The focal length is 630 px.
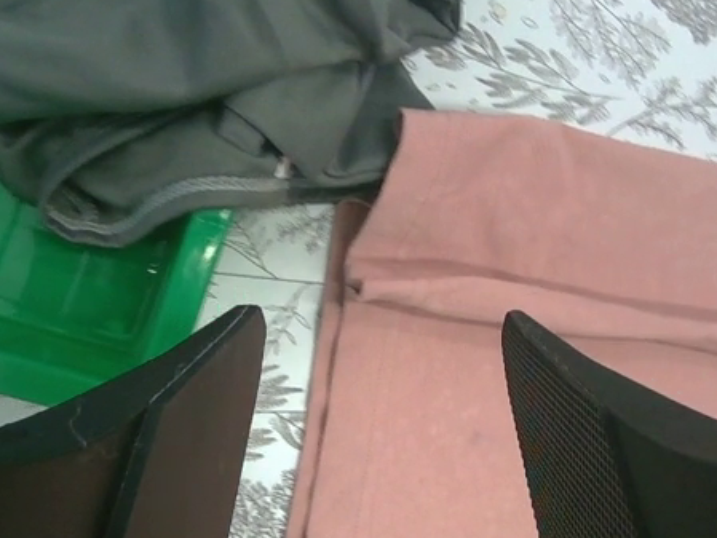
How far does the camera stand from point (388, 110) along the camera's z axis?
0.24 metres

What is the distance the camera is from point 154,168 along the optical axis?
0.663 ft

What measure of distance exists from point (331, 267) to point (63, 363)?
0.355ft

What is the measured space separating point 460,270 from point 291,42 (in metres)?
0.13

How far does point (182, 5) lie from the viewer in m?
0.19

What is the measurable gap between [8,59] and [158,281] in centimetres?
8.2

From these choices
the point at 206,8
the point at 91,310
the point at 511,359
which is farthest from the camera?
the point at 91,310

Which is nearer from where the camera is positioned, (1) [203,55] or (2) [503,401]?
(1) [203,55]

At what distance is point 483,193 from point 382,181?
0.04m

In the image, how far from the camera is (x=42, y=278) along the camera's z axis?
0.23 metres

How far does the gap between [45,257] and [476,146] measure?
0.552 feet

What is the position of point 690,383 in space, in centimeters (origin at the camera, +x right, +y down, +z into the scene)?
(16.0, 5.5, 29.6)

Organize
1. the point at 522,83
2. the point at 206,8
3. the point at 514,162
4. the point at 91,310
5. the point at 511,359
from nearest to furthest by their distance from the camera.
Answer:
1. the point at 511,359
2. the point at 206,8
3. the point at 91,310
4. the point at 514,162
5. the point at 522,83

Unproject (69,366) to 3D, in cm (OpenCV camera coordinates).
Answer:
(-8.4, 2.8, 18.5)

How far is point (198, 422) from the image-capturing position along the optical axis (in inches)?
4.06

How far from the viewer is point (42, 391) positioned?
0.576 ft

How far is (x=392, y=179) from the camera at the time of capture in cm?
23.2

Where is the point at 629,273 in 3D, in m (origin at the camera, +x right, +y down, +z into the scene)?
(0.129, 0.002, 0.292)

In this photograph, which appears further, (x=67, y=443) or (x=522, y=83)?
(x=522, y=83)

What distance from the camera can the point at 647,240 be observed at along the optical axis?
0.968 feet

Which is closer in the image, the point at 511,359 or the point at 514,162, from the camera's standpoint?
the point at 511,359

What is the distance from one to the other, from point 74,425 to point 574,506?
0.229 feet

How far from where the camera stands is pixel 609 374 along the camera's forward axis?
0.10 m
